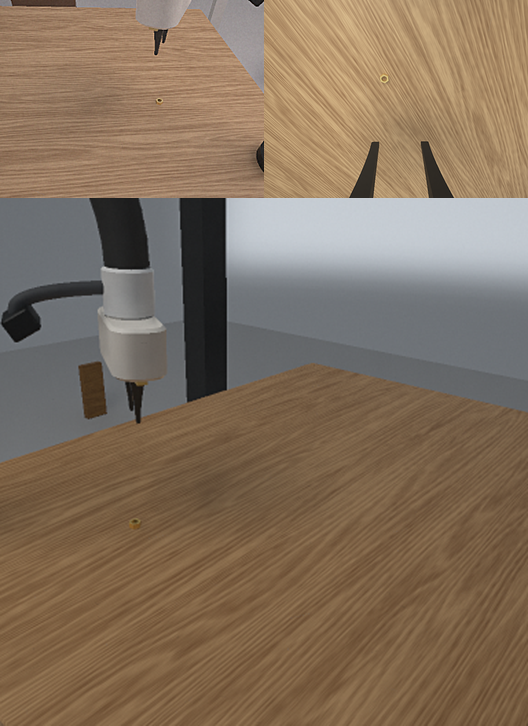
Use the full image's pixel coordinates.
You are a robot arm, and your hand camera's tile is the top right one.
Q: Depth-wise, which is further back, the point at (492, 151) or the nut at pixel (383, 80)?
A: The point at (492, 151)
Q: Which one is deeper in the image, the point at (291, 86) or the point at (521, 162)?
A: The point at (521, 162)
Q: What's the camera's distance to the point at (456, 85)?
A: 257 mm
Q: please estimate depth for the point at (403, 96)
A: 265 mm
